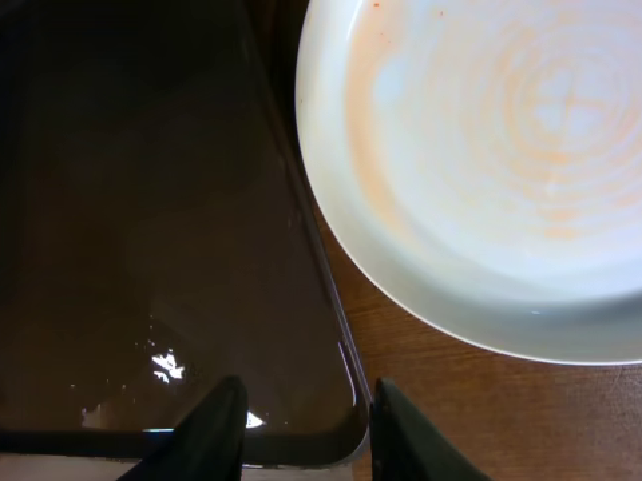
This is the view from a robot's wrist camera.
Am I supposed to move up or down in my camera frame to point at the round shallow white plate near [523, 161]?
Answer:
It has to go up to point at the round shallow white plate near [523, 161].
